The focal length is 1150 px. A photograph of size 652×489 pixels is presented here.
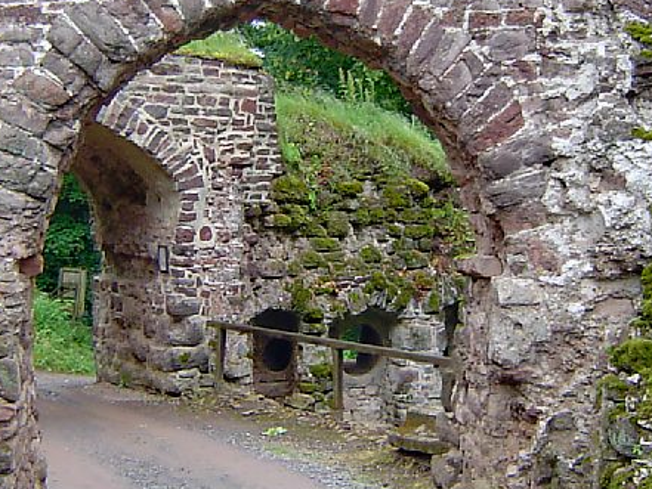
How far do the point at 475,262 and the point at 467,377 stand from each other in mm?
763

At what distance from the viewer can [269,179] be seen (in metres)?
12.2

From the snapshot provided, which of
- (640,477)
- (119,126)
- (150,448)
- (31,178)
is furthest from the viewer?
(119,126)

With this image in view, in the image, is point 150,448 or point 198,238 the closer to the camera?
point 150,448

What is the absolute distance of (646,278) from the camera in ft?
20.4

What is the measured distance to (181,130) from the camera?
1161 cm

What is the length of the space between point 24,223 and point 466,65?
2492 mm

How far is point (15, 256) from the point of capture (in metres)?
5.94

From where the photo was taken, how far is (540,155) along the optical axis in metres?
6.29

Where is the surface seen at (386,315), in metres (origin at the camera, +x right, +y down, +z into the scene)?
(0.66, 0.78, 12.64)

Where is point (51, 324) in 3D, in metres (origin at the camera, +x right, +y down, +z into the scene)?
(-4.28, 1.24, 17.86)

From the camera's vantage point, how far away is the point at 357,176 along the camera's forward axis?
1261 cm

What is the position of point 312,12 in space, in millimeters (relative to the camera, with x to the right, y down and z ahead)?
(-72, -1245, 6200)

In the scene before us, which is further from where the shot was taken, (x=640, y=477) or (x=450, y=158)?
(x=450, y=158)

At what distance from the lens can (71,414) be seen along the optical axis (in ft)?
35.4

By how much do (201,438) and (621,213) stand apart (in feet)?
15.7

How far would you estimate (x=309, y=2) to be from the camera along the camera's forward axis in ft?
20.1

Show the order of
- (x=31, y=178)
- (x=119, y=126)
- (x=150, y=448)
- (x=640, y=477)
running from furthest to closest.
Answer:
(x=119, y=126) → (x=150, y=448) → (x=31, y=178) → (x=640, y=477)

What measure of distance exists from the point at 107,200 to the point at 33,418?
6.62 meters

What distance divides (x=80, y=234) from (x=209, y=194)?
9.16 metres

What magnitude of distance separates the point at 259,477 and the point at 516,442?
2.47 metres

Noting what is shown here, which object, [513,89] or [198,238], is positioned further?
[198,238]

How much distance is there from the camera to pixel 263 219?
12.1 metres
